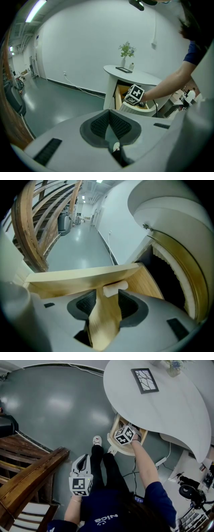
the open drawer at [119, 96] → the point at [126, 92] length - 0.066 metres
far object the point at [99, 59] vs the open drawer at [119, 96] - the point at [99, 59]
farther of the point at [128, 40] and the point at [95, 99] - the point at [95, 99]
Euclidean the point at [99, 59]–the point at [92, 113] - 0.880 metres
